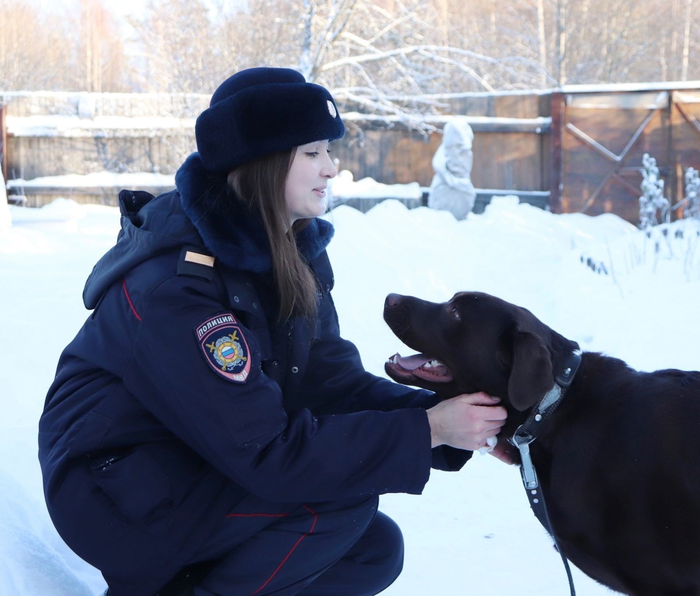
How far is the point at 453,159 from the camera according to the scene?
40.5 feet

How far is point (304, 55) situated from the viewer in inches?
397

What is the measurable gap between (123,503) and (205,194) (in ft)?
2.55

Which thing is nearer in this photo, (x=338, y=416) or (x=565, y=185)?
(x=338, y=416)

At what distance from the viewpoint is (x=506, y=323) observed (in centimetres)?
217

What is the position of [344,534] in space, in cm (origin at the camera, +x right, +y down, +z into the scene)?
(-1, 64, 200)

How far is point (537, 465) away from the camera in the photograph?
6.95 feet

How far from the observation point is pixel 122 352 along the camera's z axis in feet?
5.77

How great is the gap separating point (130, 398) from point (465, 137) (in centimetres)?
1139

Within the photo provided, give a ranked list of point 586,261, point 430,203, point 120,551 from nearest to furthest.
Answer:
point 120,551 < point 586,261 < point 430,203

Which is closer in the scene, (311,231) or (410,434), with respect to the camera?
(410,434)

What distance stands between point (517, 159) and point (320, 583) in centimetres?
1324

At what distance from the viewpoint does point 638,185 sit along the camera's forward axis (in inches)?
552

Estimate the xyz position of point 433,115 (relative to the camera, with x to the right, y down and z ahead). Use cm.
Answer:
(147, -321, 1300)

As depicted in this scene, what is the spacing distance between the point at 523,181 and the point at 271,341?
13156 mm

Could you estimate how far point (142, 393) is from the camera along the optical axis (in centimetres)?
175

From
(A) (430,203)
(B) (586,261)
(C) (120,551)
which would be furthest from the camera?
(A) (430,203)

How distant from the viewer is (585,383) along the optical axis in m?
2.09

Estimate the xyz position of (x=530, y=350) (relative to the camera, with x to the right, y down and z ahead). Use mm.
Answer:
(479, 140, 1962)

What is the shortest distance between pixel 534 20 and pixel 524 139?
640 inches

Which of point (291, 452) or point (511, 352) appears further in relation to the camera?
point (511, 352)

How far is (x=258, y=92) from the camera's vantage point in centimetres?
189

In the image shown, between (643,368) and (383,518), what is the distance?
2781 millimetres
